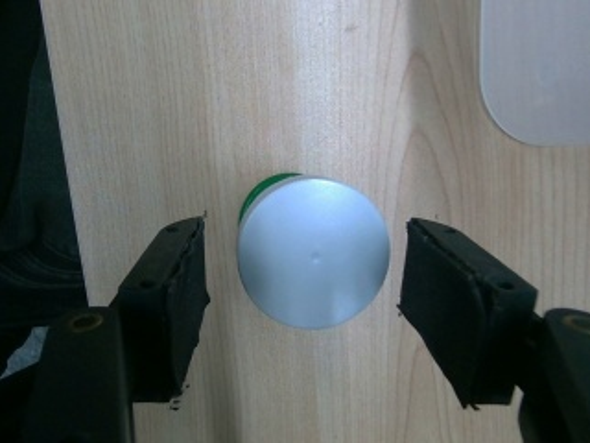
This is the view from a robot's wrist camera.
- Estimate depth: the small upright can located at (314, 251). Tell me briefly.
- The small upright can located at (314, 251) sits 4.1 in from the camera.
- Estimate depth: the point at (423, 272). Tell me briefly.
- The point at (423, 272) sits 3.7 in from the camera.
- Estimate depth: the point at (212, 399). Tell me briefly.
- The point at (212, 399) sits 6.5 in from the camera.
